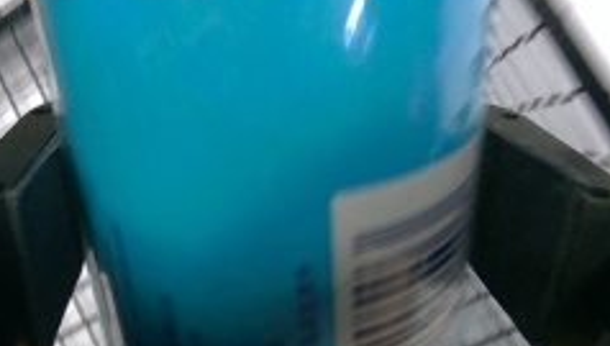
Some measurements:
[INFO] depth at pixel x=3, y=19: 19.0 centimetres
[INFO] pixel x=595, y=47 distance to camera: 17.9 centimetres
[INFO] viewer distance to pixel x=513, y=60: 18.1 centimetres
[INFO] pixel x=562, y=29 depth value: 18.0 centimetres
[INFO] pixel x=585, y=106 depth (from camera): 18.0 centimetres
